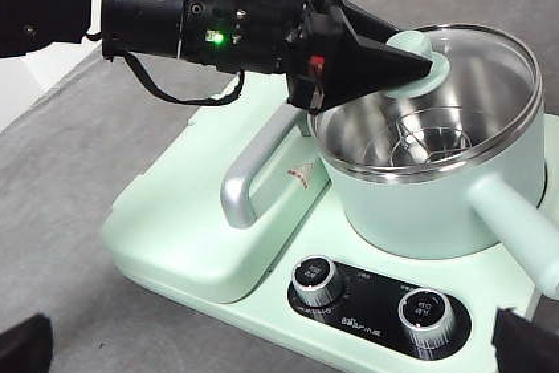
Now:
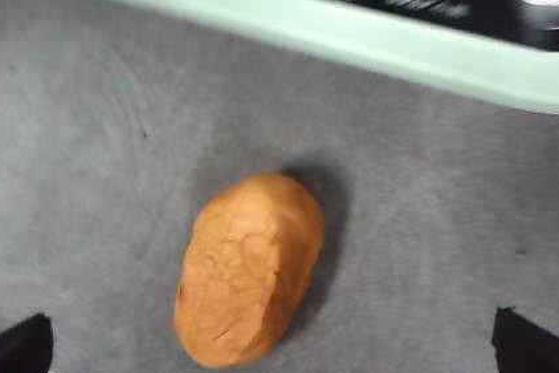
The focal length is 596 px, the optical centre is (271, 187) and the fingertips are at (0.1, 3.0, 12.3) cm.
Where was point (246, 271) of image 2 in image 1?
out of view
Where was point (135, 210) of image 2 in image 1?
out of view
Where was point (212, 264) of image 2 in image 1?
out of view
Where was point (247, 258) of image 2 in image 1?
out of view
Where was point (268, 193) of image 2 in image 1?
out of view
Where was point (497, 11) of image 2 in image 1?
[399, 337]
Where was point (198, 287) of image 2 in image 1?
out of view
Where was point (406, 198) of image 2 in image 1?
out of view
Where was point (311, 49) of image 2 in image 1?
[298, 346]
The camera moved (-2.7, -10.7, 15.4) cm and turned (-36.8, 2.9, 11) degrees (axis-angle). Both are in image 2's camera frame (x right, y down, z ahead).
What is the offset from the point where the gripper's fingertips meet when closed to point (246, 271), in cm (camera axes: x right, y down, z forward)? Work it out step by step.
In image 1: out of view, so can't triangulate
Depth ≈ 25.1 cm
Right of the camera = (x - centre x) * depth / focal length = (246 - 271) * 25.1 / 596 = -1.1 cm
Down from the camera = (y - centre y) * depth / focal length = (271 - 187) * 25.1 / 596 = 3.5 cm
From the fingertips = (right, down, depth) - fingertips = (-1.1, 3.5, 25.1) - (0.1, 3.0, 12.3) = (-1.2, 0.5, 12.8) cm
Between the fingers? no
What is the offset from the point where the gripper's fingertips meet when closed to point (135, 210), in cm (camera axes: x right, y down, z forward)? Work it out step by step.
In image 1: out of view, so can't triangulate
Depth ≈ 32.8 cm
Right of the camera = (x - centre x) * depth / focal length = (135 - 271) * 32.8 / 596 = -7.5 cm
Down from the camera = (y - centre y) * depth / focal length = (210 - 187) * 32.8 / 596 = 1.3 cm
From the fingertips = (right, down, depth) - fingertips = (-7.5, 1.3, 32.8) - (0.1, 3.0, 12.3) = (-7.6, -1.7, 20.5) cm
Between the fingers? no
